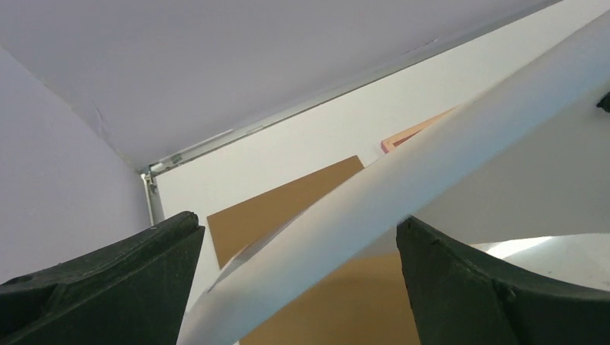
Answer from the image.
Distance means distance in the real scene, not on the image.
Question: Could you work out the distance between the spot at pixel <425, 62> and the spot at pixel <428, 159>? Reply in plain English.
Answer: They're about 70.7 cm apart.

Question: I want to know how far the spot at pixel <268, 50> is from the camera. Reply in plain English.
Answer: It's roughly 61.2 cm from the lens.

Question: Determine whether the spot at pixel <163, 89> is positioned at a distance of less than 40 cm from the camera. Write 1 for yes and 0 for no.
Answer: 0

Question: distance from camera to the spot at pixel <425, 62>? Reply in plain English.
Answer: Its depth is about 74.4 cm.

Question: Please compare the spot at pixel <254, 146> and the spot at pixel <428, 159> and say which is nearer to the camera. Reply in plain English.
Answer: That would be the spot at pixel <428, 159>.

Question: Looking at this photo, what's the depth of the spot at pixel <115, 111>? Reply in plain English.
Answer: I'd say 58.5 cm.

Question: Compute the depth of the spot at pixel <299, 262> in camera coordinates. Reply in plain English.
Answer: Estimated at 11.7 cm.

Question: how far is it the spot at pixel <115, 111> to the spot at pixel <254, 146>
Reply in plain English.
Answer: About 25.8 cm, straight-line.

